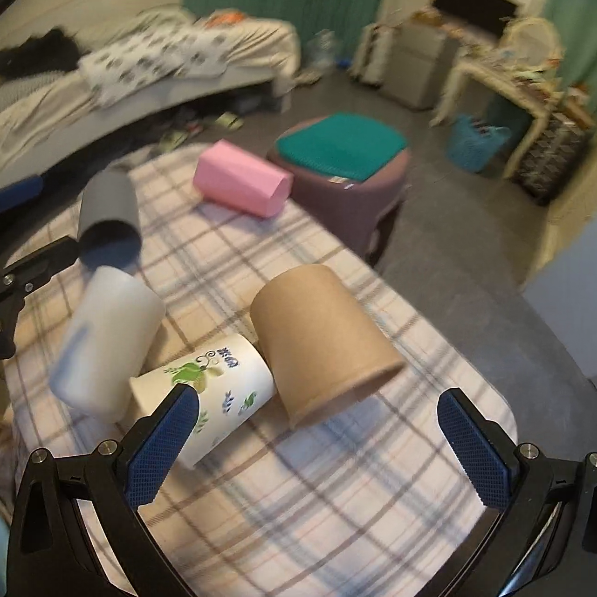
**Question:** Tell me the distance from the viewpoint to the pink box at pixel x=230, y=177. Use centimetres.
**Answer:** Approximately 26.7cm.

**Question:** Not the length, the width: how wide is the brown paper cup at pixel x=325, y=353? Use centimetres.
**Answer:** Approximately 6.9cm.

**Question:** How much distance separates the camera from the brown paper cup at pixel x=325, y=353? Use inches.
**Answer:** Approximately 6.2in.

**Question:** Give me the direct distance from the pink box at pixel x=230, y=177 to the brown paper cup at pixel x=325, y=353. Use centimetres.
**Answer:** Approximately 21.5cm.

